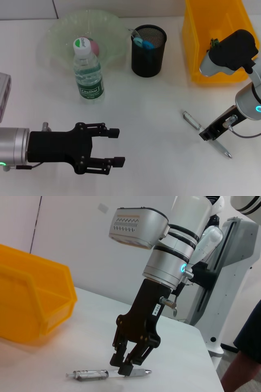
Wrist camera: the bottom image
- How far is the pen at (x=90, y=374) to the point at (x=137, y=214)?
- 0.239 m
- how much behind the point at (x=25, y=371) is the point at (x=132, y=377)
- 0.063 m
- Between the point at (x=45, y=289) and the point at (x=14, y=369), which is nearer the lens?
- The point at (x=14, y=369)
